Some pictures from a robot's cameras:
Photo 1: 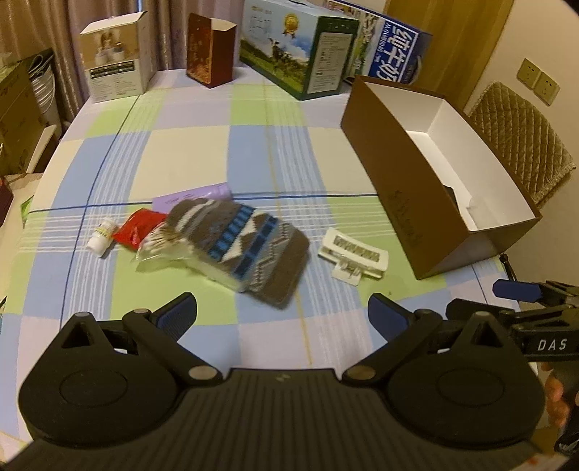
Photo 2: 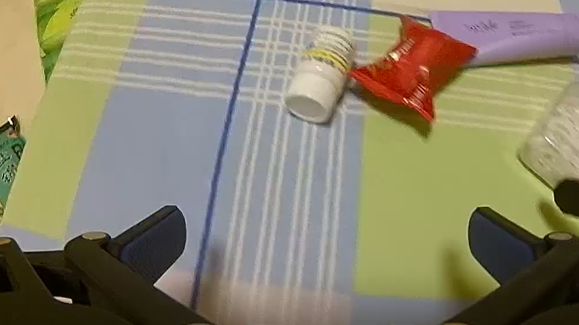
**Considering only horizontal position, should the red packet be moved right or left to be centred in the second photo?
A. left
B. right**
A

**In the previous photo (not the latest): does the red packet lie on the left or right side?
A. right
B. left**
B

